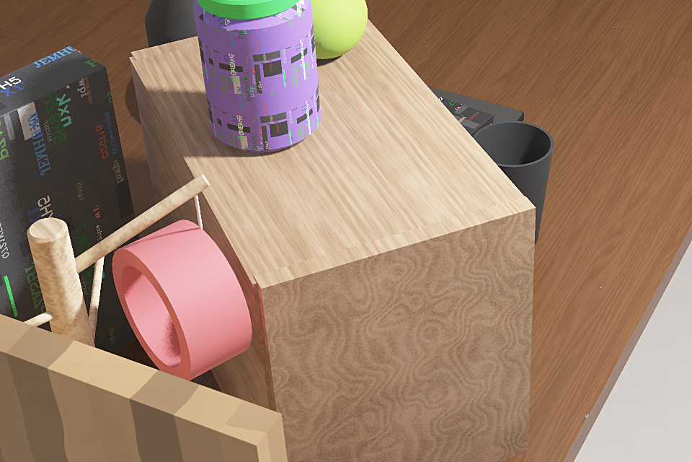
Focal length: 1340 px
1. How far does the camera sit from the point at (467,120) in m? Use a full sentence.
From the lens, the point at (467,120) is about 1.367 m away.
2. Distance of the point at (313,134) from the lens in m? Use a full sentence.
The point at (313,134) sits 1.040 m from the camera.
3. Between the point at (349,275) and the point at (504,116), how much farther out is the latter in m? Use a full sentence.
With the point at (349,275) set to zero depth, the point at (504,116) sits at 0.564 m.
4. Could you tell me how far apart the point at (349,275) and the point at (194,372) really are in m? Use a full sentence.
The distance separating the point at (349,275) and the point at (194,372) is roughly 0.124 m.
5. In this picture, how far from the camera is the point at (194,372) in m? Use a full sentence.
The camera is separated from the point at (194,372) by 0.888 m.
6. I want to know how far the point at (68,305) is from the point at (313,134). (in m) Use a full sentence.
In the real scene, the point at (68,305) and the point at (313,134) are separated by 0.255 m, point to point.
